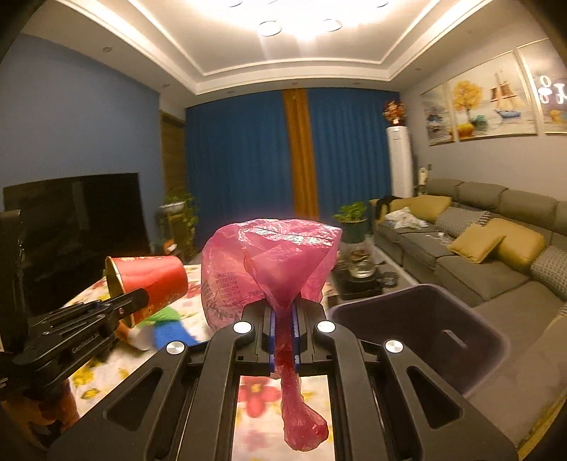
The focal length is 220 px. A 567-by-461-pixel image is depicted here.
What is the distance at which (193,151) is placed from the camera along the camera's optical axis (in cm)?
308.8

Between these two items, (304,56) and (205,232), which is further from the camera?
(205,232)

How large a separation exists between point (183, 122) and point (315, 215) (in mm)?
2562

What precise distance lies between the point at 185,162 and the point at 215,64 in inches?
63.47

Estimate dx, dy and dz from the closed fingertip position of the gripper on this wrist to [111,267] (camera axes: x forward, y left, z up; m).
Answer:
(0.049, 0.181, -0.001)

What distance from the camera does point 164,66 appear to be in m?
1.587

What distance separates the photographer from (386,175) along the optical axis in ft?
9.950

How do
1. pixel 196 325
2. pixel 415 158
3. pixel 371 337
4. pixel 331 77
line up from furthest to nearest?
pixel 415 158, pixel 331 77, pixel 196 325, pixel 371 337

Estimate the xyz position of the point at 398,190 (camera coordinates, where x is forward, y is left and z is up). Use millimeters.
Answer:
(2872, -1732, 614)

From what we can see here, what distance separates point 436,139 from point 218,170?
316.0 cm

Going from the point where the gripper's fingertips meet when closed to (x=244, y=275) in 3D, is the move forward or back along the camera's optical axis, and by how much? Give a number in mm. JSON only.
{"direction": "back", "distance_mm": 20}

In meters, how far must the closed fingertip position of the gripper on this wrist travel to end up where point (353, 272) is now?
0.972

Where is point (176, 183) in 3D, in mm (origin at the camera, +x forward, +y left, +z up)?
(2829, 1493, 689)

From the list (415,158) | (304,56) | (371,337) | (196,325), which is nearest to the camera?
(371,337)

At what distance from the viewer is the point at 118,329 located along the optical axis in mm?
287

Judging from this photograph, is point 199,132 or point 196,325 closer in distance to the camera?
point 196,325

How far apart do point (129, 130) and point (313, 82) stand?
2507 mm

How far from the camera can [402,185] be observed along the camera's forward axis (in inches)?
109.80

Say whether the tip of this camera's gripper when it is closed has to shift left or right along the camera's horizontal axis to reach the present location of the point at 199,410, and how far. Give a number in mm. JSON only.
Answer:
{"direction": "left", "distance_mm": 22}

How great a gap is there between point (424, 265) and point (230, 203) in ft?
8.849

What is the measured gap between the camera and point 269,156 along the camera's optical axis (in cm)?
309.0

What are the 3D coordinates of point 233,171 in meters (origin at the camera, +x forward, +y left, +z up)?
(3.146, 0.718, 0.913)

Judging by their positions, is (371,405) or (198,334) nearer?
(371,405)

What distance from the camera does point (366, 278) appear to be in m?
1.002

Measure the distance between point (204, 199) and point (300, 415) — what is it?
3.424 metres

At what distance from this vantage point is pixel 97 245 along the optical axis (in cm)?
116.7

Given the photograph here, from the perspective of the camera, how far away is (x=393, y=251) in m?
2.098
